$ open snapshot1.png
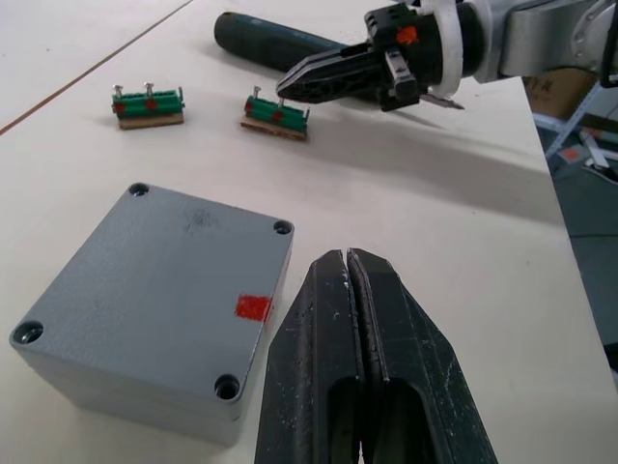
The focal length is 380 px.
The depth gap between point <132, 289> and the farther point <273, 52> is 0.204 meters.
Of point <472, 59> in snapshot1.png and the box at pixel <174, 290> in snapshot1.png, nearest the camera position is the box at pixel <174, 290> in snapshot1.png.
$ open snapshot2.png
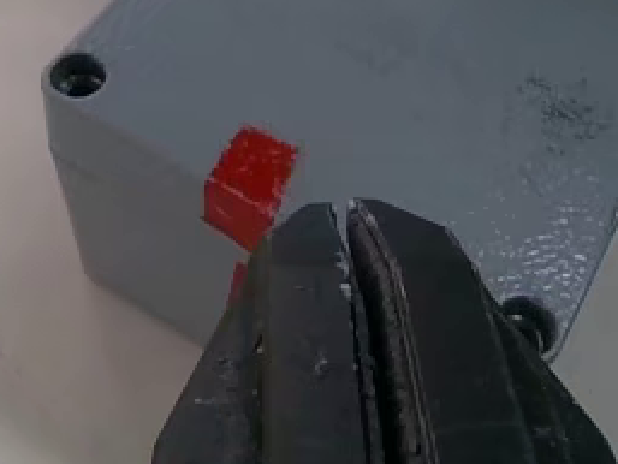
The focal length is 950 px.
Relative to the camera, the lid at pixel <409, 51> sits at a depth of 0.136 meters.
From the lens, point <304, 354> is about 0.069 meters away.
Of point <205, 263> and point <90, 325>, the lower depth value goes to point <205, 263>.
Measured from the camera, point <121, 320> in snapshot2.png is 0.166 meters away.
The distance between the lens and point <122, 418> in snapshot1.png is 0.146 meters.
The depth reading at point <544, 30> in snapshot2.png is 0.141 meters.
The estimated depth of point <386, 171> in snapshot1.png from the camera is 0.281 meters.
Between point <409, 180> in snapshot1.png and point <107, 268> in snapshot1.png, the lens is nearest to point <107, 268> in snapshot1.png.
